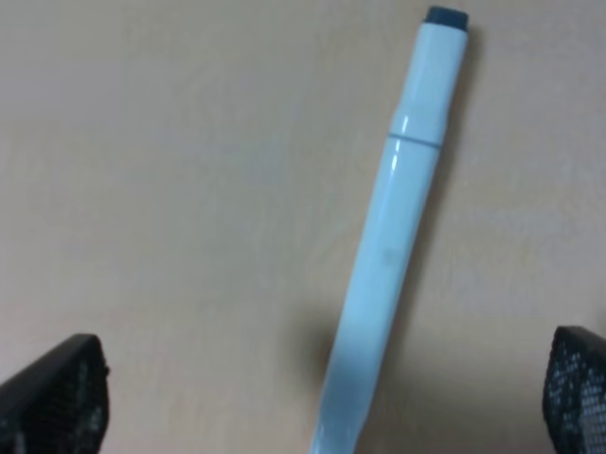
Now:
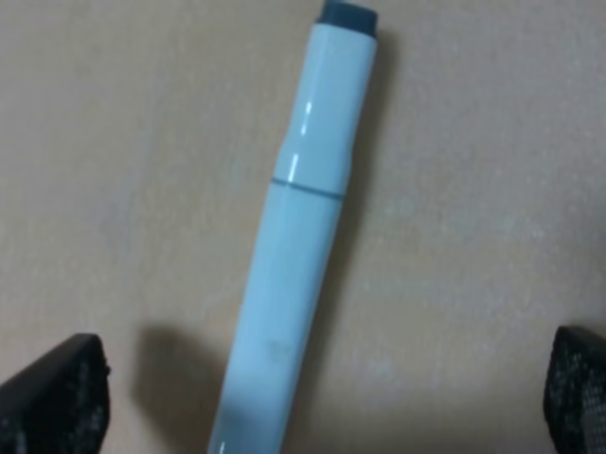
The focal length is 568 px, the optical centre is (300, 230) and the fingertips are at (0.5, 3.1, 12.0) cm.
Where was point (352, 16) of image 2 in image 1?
[450, 17]
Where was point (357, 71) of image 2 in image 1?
[453, 55]
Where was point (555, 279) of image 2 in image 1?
out of view
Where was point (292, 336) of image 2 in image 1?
[400, 246]
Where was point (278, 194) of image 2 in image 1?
[393, 145]
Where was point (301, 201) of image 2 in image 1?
[409, 150]
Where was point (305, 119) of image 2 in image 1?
[414, 90]
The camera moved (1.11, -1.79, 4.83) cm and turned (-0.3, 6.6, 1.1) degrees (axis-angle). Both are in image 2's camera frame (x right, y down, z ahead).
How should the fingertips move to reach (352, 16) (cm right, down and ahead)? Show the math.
Same point in image 1: (450, 17)
Lens distortion: small, but the point shifts too little to triangulate reliably
Depth ≈ 10.8 cm
Right of the camera = (x - centre x) · depth / focal length = (352 - 300) · 10.8 / 568 = 1.0 cm
Down from the camera = (y - centre y) · depth / focal length = (16 - 230) · 10.8 / 568 = -4.1 cm
From the fingertips = (right, down, depth) - fingertips = (1.0, -4.1, 10.8) - (0.5, 3.1, 12.0) = (0.5, -7.2, -1.2) cm
If I closed now, would that point be between the fingertips? no
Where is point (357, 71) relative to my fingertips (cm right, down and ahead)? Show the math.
Same point in image 1: (453, 55)
Lens distortion: small, but the point shifts too little to triangulate reliably
Depth ≈ 10.9 cm
Right of the camera = (x - centre x) · depth / focal length = (357 - 300) · 10.9 / 568 = 1.1 cm
Down from the camera = (y - centre y) · depth / focal length = (71 - 230) · 10.9 / 568 = -3.1 cm
From the fingertips = (right, down, depth) - fingertips = (1.1, -3.1, 10.9) - (0.5, 3.1, 12.0) = (0.6, -6.2, -1.1) cm
If I closed now, would that point be between the fingertips? no
